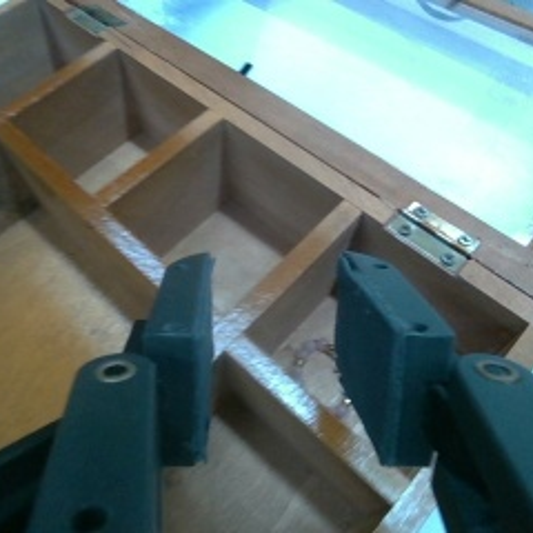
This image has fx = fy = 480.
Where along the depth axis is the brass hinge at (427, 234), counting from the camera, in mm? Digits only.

148

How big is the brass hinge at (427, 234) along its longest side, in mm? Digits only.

24

